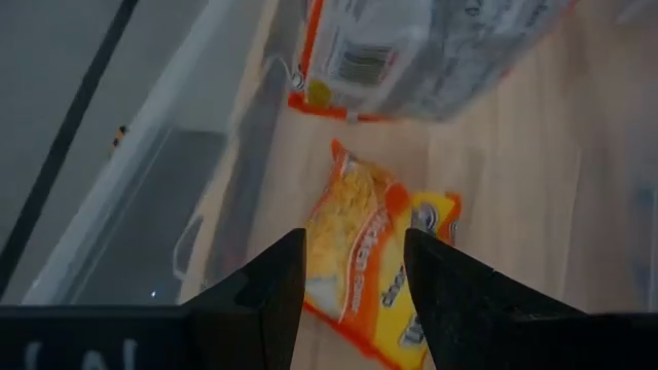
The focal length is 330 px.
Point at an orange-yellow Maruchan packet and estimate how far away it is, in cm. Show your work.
Pixel: (366, 211)
Edge pixels: (353, 342), (393, 176)
Apparent size = sqrt((393 - 353)^2 + (342 - 176)^2) = 171 px
Actual size: about 9.9 cm
Depth = focal length * actual size / apparent size = 330 * 9.9 / 171 = 19.1 cm
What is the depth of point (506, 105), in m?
0.272
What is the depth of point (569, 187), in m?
0.248
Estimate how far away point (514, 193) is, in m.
0.247
